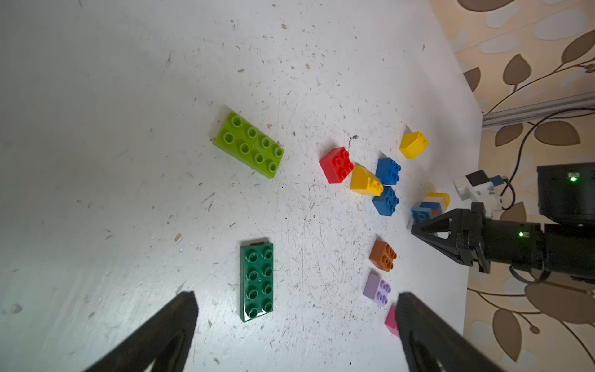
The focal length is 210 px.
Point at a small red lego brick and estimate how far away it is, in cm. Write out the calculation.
Pixel: (335, 163)
Opposite edges: (330, 151), (344, 179)
Apparent span = sqrt((344 - 330)^2 + (179 - 151)^2) = 31 px
Physical span: about 3.6 cm
Depth = focal length * physical span / apparent span = 210 * 3.6 / 31 = 24.4 cm
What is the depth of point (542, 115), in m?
0.630
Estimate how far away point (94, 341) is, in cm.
13.7
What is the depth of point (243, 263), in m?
0.190
